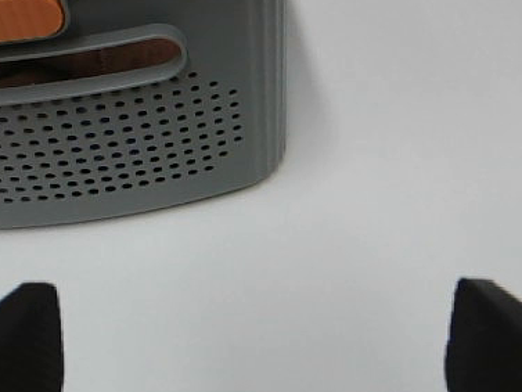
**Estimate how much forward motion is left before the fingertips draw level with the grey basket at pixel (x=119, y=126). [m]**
0.260 metres

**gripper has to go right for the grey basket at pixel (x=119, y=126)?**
nope

